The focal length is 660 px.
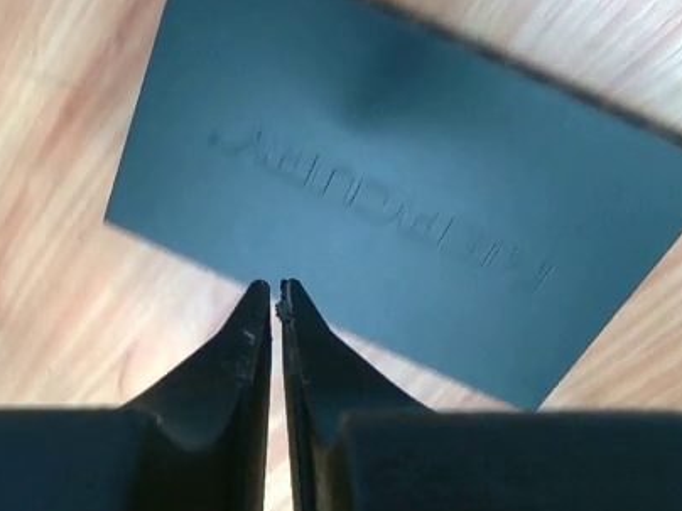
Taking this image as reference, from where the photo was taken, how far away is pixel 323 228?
0.204 meters

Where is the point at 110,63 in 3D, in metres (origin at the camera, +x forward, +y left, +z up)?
(0.212, 0.078, 0.065)

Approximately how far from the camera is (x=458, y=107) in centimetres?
18.0

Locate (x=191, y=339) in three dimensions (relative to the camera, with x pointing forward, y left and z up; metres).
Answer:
(0.266, 0.061, -0.034)

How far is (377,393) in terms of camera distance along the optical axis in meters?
0.086

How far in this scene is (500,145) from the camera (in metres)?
0.184

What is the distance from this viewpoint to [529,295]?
0.676 feet

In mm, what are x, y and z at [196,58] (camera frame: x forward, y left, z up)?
(182, 41, 57)

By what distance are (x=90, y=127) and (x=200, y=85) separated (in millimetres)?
63

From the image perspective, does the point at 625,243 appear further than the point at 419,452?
Yes

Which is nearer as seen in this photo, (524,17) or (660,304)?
(524,17)

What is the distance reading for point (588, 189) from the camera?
187 mm

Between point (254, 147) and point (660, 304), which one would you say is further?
point (660, 304)

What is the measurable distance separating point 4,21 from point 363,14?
0.421 ft

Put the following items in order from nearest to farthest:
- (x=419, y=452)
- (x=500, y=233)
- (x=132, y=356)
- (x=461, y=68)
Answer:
(x=419, y=452), (x=461, y=68), (x=500, y=233), (x=132, y=356)

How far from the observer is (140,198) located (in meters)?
0.207

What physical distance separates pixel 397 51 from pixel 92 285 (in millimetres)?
160

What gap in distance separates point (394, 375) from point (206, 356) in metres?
0.169

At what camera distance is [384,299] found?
21.4cm

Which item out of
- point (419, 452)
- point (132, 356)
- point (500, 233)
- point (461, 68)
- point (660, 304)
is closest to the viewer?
point (419, 452)

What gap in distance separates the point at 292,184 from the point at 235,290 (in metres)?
0.069

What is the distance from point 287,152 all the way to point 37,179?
0.359ft

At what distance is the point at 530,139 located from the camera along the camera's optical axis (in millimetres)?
182
